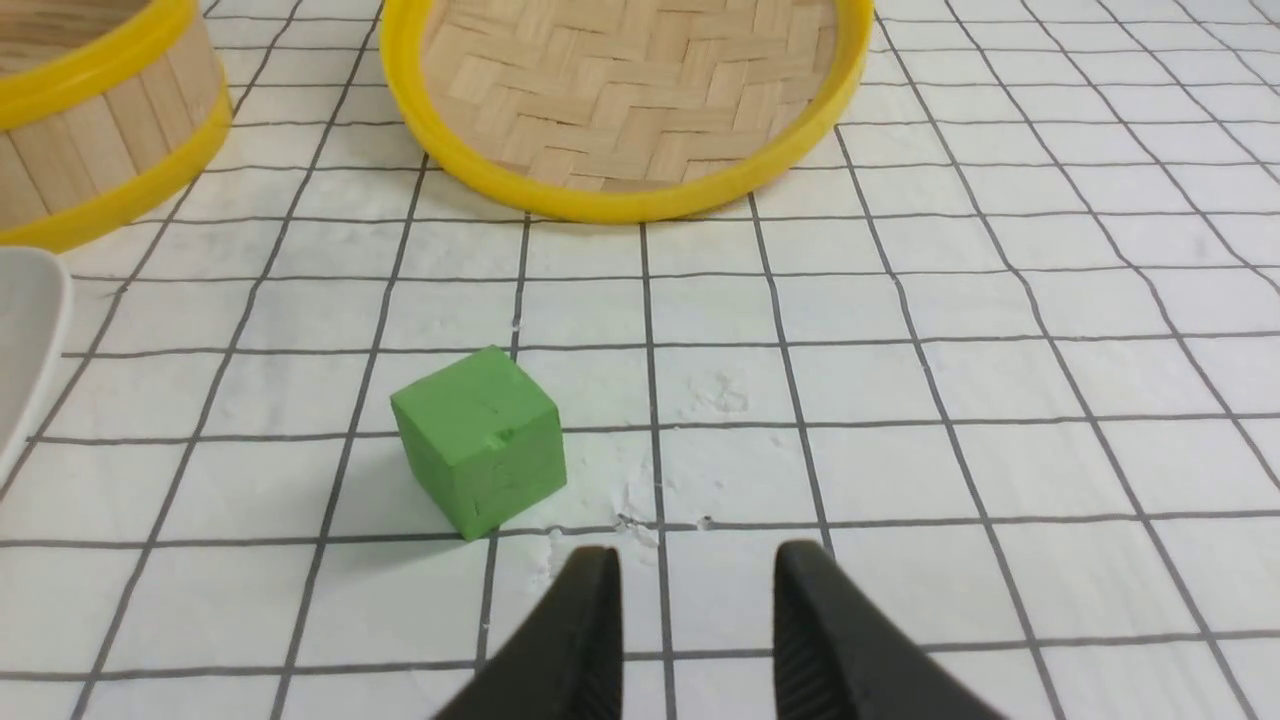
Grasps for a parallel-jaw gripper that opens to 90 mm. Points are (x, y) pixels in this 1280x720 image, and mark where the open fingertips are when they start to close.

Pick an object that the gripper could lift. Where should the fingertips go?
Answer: [[397, 513], [564, 418]]

